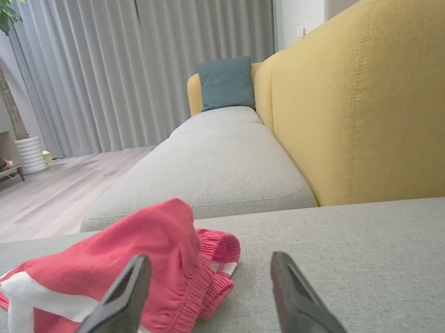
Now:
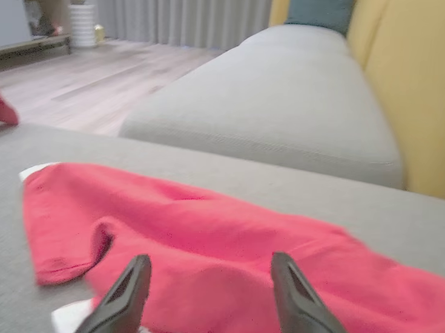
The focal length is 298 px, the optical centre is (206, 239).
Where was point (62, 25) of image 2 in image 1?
[12, 158]
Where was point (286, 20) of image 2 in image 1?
[203, 109]
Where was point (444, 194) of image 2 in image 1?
[343, 201]
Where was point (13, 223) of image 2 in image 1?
[6, 310]
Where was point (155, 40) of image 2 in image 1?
[99, 150]
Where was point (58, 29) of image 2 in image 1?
[9, 162]
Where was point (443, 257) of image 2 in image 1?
[323, 240]
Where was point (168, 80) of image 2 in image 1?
[117, 179]
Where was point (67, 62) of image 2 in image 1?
[22, 188]
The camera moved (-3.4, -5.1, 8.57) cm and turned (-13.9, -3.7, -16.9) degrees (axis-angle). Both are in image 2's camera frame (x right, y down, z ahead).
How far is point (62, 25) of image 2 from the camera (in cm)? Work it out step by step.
In image 1: (12, 158)
Lens distortion: too large to triangulate
Depth ≈ 259.4 cm
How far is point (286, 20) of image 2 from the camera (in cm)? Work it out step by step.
In image 1: (203, 109)
Lens distortion: small
Without the rotation = (203, 109) rotated by (13.9, 3.7, 16.9) degrees = (279, 19)
Shift in x = 279 - 286 = -7 px, too small to triangulate
Depth ≈ 221.2 cm
